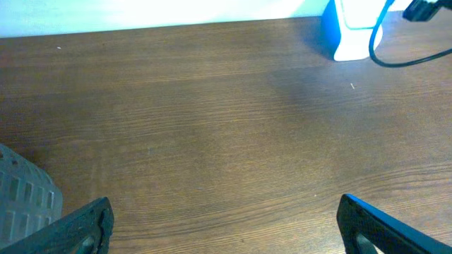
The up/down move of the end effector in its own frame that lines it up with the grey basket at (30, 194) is 11.0 centimetres down.
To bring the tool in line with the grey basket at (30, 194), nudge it left.
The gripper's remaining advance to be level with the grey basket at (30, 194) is 12.7 centimetres.
